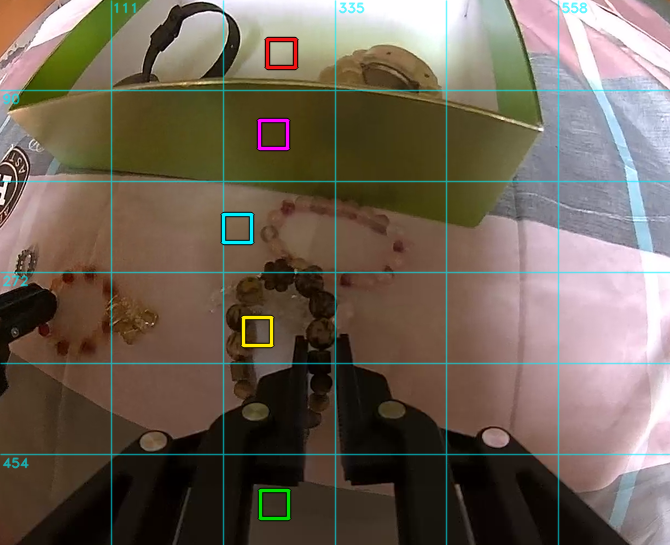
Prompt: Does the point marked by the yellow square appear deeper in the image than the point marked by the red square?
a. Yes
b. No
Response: b.

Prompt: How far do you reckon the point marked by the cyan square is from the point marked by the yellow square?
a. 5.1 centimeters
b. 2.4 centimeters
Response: a.

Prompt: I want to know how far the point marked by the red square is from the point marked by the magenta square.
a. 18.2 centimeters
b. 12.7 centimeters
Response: b.

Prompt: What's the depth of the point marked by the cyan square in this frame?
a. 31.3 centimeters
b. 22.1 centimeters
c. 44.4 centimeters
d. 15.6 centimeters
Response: d.

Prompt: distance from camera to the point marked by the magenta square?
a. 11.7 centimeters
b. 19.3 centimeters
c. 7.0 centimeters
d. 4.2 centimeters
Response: a.

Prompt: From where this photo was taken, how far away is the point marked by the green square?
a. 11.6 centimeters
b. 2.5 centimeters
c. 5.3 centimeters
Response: a.

